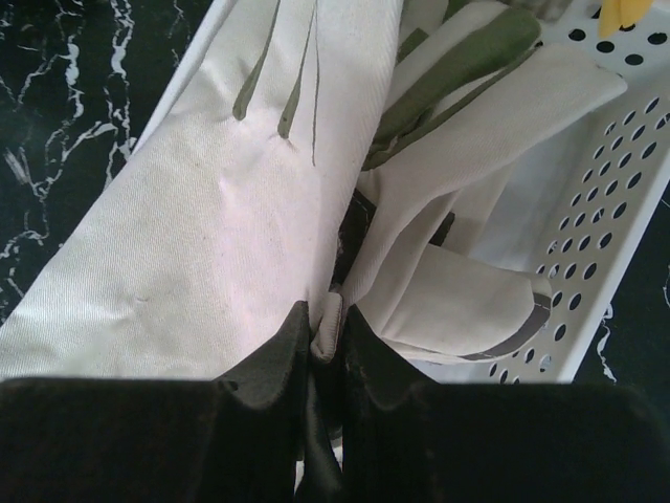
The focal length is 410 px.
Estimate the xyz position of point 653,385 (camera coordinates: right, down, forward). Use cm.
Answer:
(18.6, 7.5, 23.7)

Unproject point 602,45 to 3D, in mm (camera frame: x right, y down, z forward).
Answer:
(124, -98, 188)

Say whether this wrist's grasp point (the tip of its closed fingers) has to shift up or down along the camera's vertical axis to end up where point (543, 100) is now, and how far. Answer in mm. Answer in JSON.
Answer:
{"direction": "up", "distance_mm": 73}

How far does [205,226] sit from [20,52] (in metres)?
0.237

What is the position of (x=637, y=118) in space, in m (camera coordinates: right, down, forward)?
(0.145, -0.066, 0.195)

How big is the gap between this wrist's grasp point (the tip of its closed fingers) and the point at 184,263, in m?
0.067

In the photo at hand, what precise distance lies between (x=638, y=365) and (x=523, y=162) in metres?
0.136

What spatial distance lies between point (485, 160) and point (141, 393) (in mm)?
133

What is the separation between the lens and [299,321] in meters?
0.118

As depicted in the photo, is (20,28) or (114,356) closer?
(114,356)

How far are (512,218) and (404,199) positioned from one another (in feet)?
0.446

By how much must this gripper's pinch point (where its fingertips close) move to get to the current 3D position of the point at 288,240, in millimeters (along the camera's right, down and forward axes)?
(-15, -25, 4)

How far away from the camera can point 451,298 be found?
0.511 feet

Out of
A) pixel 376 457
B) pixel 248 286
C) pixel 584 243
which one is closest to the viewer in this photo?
pixel 376 457

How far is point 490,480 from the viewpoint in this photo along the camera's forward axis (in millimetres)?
29

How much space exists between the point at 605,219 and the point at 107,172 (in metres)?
0.290

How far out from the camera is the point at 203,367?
0.174 metres

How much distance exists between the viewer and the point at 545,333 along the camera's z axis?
183 millimetres

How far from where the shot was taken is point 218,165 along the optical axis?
168mm

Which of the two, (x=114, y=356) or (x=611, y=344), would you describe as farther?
(x=611, y=344)

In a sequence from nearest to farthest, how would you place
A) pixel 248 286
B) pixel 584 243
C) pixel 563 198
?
pixel 248 286 < pixel 584 243 < pixel 563 198

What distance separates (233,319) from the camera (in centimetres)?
17.0

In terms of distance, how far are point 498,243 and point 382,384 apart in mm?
193

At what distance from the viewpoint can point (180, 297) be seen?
6.79 inches

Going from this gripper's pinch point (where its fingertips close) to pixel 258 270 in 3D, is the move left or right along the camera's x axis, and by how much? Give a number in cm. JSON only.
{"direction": "left", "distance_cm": 2.8}

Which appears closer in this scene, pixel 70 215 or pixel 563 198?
pixel 563 198

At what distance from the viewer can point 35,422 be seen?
3.1cm
